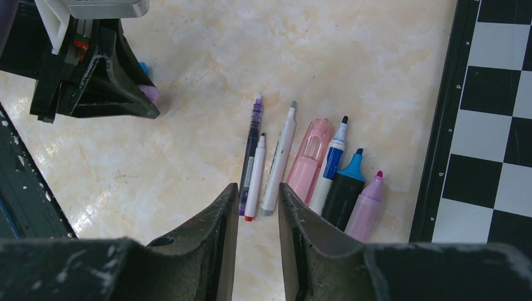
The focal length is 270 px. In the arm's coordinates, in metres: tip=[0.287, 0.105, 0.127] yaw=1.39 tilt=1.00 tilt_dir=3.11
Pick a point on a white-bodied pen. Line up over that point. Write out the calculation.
White-bodied pen: at (287, 134)
Where the gripper would land: (288, 187)
Error right in the picture ≈ 0.000 m
Error up in the picture ≈ 0.049 m
Picture right, in the arm's axes = (cos(yaw), sin(yaw)) = (cos(1.39), sin(1.39)) = (0.180, 0.984)
Picture up, in the arm's axes = (-sin(yaw), cos(yaw)) = (-0.984, 0.180)
Move = error right · picture right + error up · picture up = 0.000 · (0.180, 0.984) + 0.049 · (-0.984, 0.180) = (-0.048, 0.009) m
New position = tip + move = (0.287, 0.105) + (-0.048, 0.009) = (0.239, 0.114) m
Length of the move = √((-0.048)² + 0.009²) = 0.049 m
Lined up already (within 0.02 m)? 0.049 ≥ 0.02, so no
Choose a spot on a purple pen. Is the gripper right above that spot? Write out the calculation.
Purple pen: at (253, 134)
Where the gripper would land: (288, 187)
Error right in the picture ≈ -0.033 m
Error up in the picture ≈ 0.051 m
Picture right, in the arm's axes = (cos(yaw), sin(yaw)) = (cos(1.39), sin(1.39)) = (0.180, 0.984)
Picture up, in the arm's axes = (-sin(yaw), cos(yaw)) = (-0.984, 0.180)
Move = error right · picture right + error up · picture up = -0.033 · (0.180, 0.984) + 0.051 · (-0.984, 0.180) = (-0.056, -0.023) m
New position = tip + move = (0.287, 0.105) + (-0.056, -0.023) = (0.231, 0.082) m
Length of the move = √((-0.056)² + (-0.023)²) = 0.061 m
Lined up (within 0.02 m)? 0.061 ≥ 0.02, so no
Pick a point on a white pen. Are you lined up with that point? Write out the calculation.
White pen: at (259, 153)
Where the gripper would land: (288, 187)
Error right in the picture ≈ -0.027 m
Error up in the picture ≈ 0.032 m
Picture right, in the arm's axes = (cos(yaw), sin(yaw)) = (cos(1.39), sin(1.39)) = (0.180, 0.984)
Picture up, in the arm's axes = (-sin(yaw), cos(yaw)) = (-0.984, 0.180)
Move = error right · picture right + error up · picture up = -0.027 · (0.180, 0.984) + 0.032 · (-0.984, 0.180) = (-0.036, -0.021) m
New position = tip + move = (0.287, 0.105) + (-0.036, -0.021) = (0.251, 0.084) m
Length of the move = √((-0.036)² + (-0.021)²) = 0.042 m
Lined up (within 0.02 m)? 0.042 ≥ 0.02, so no
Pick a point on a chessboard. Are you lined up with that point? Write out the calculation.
Chessboard: at (473, 208)
Where the gripper would land: (288, 187)
Error right in the picture ≈ 0.145 m
Error up in the picture ≈ -0.016 m
Picture right, in the arm's axes = (cos(yaw), sin(yaw)) = (cos(1.39), sin(1.39)) = (0.180, 0.984)
Picture up, in the arm's axes = (-sin(yaw), cos(yaw)) = (-0.984, 0.180)
Move = error right · picture right + error up · picture up = 0.145 · (0.180, 0.984) + (-0.016) · (-0.984, 0.180) = (0.042, 0.140) m
New position = tip + move = (0.287, 0.105) + (0.042, 0.140) = (0.329, 0.245) m
Length of the move = √(0.042² + 0.140²) = 0.146 m
Lined up (within 0.02 m)? 0.146 ≥ 0.02, so no
